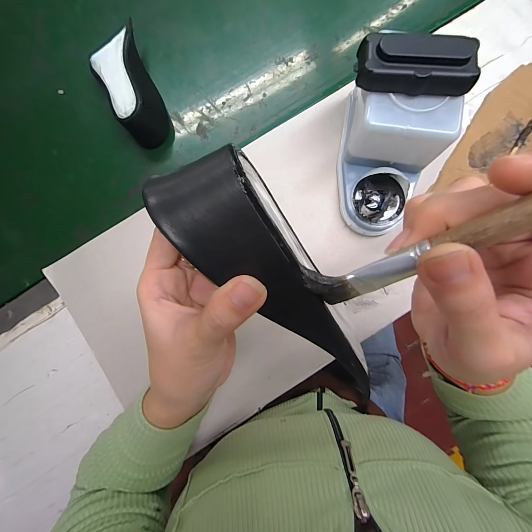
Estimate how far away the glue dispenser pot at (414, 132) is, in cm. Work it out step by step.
Opposite edges: (415, 32), (377, 236)
Real size ≈ 23.0 cm
Size in the image = sqrt((415 - 377)^2 + (236 - 32)^2) = 208 px
Focal length ≈ 270 px
Distance from the camera = focal length * real size / size in the image = 270 * 23.0 / 208 = 29.9 cm
